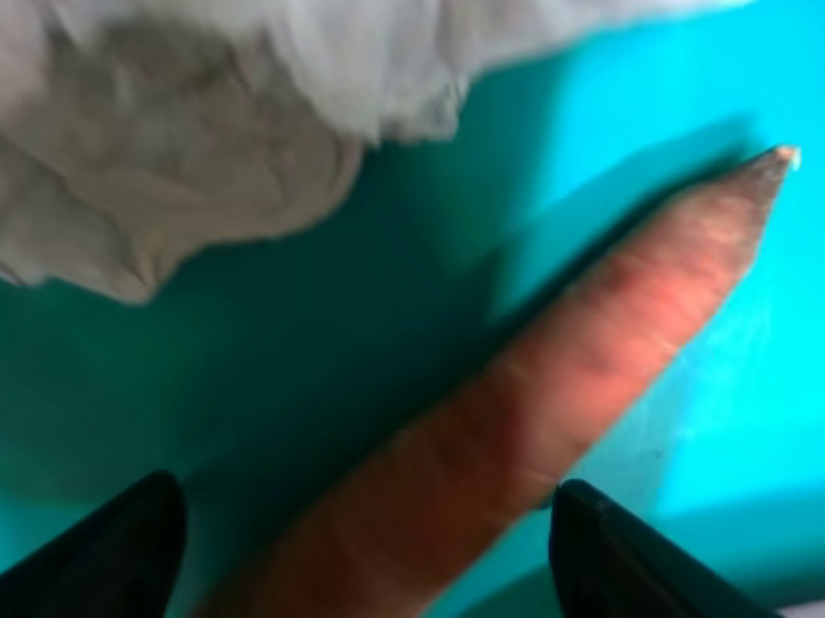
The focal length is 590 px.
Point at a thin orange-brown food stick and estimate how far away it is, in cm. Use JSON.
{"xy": [423, 508], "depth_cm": 9.0}
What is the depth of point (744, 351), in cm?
9.1
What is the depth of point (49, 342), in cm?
9.0
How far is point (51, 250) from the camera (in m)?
0.076
